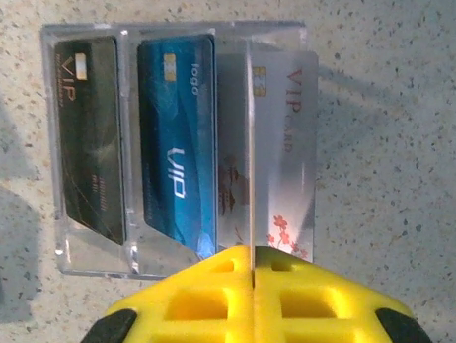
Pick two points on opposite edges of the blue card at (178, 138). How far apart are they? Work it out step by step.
Actual size ≈ 8.3 cm
Edge pixels: (175, 37), (183, 244)
Size in pixels = √((183 − 175)² + (244 − 37)²) = 207 px
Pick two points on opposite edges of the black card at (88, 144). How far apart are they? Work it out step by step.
Actual size ≈ 8.4 cm
Edge pixels: (84, 39), (93, 230)
Size in pixels = √((93 − 84)² + (230 − 39)²) = 191 px
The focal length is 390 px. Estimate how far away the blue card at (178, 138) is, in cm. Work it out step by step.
Distance = focal length × actual size ÷ size in pixels = 390 × 8.3 ÷ 207 = 15.6 cm
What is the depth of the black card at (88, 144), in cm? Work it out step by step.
Distance = focal length × actual size ÷ size in pixels = 390 × 8.4 ÷ 191 = 17.2 cm
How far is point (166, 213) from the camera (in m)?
0.16
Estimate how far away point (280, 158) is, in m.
0.14
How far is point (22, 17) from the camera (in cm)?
18.9
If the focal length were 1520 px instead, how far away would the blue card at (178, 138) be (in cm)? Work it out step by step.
Distance = focal length × actual size ÷ size in pixels = 1520 × 8.3 ÷ 207 = 60.9 cm
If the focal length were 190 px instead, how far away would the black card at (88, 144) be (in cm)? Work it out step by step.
Distance = focal length × actual size ÷ size in pixels = 190 × 8.4 ÷ 191 = 8.4 cm
